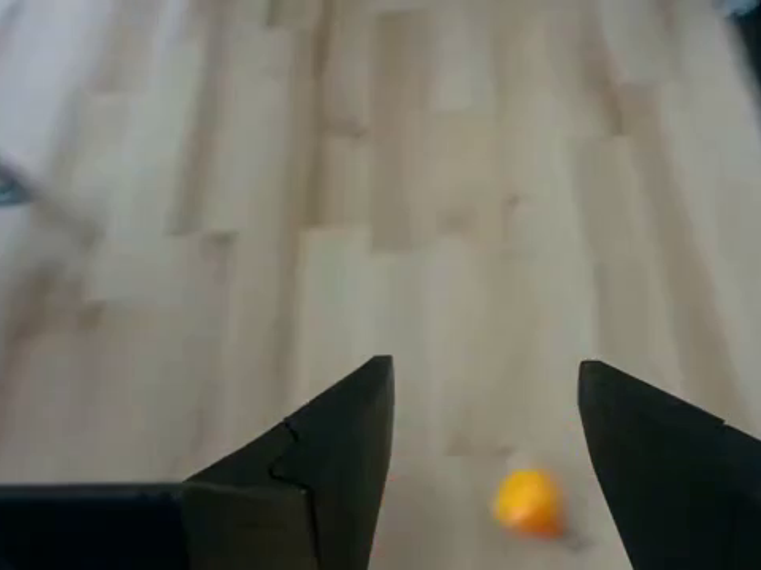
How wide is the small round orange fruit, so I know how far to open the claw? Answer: 3 centimetres, roughly.
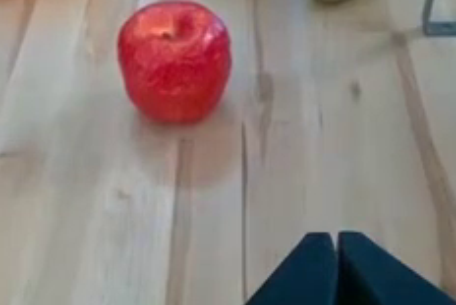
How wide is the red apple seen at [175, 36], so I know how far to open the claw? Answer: 7 centimetres, roughly.
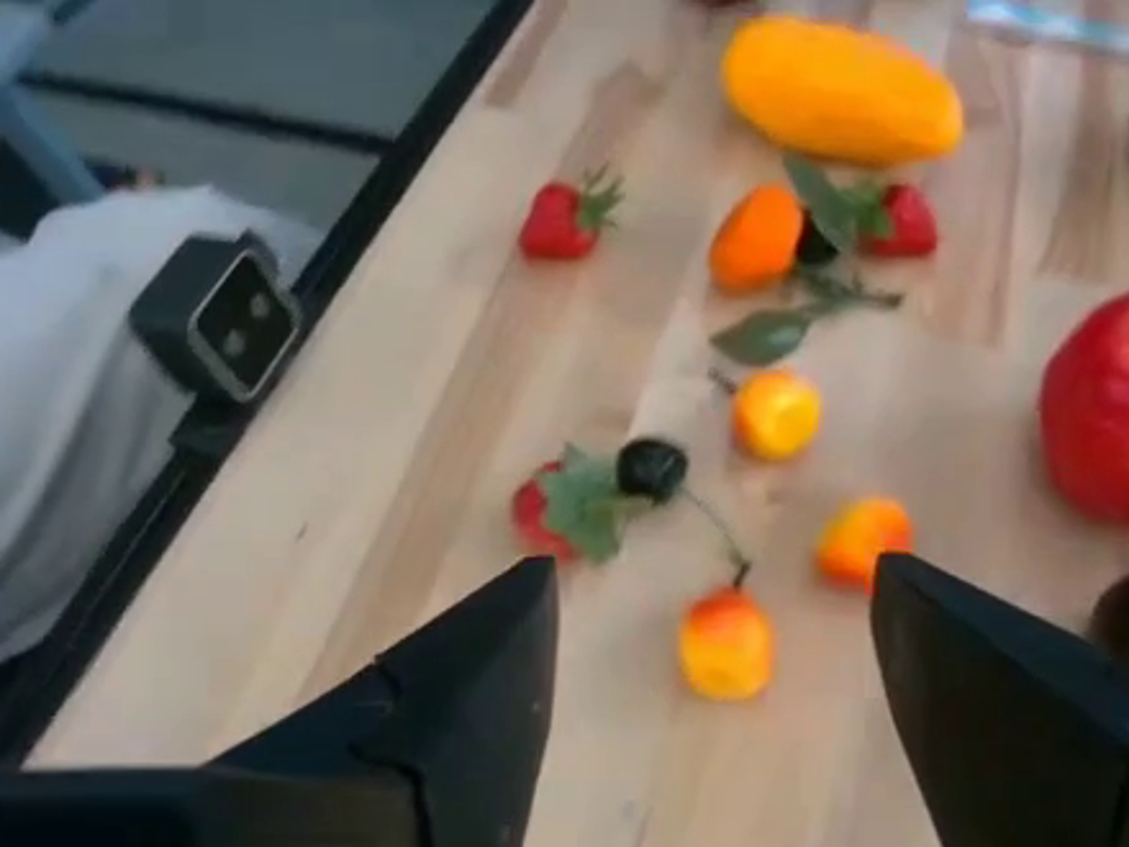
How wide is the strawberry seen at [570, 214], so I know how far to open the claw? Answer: 3 centimetres, roughly.
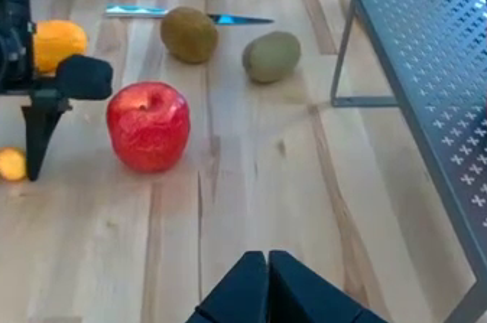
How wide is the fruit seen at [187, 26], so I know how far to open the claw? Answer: 7 centimetres, roughly.
